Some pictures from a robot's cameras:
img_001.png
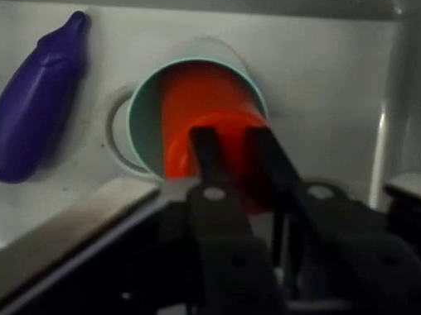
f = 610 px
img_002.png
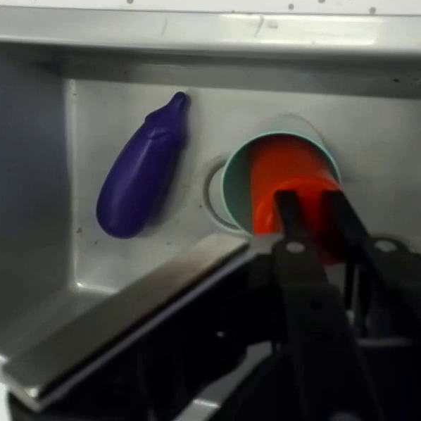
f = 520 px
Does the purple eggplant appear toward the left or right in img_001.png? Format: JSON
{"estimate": "left"}
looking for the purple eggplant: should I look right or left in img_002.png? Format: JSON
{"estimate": "left"}
